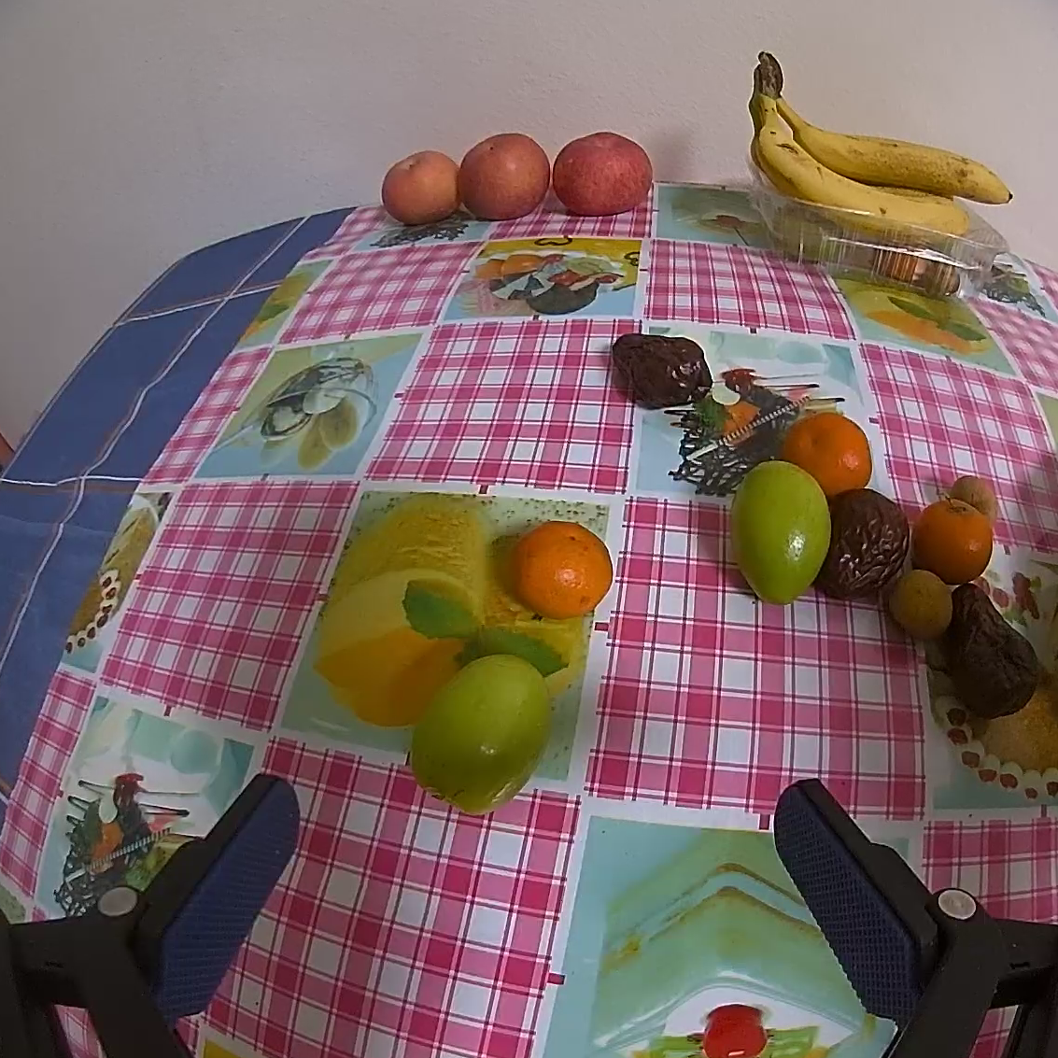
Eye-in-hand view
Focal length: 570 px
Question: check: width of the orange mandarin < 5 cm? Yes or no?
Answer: Yes

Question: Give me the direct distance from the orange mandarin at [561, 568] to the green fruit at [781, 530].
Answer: 7.7 cm

